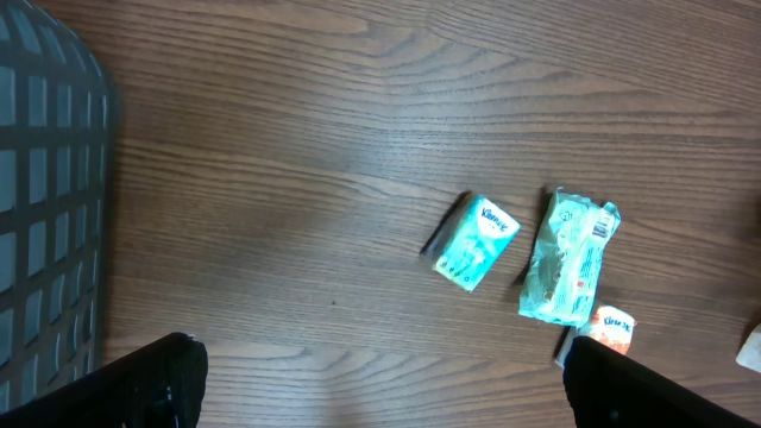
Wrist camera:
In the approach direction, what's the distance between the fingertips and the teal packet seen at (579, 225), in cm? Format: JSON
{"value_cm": 23.3}

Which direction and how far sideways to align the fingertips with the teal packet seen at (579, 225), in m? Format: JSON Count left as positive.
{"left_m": -0.176}

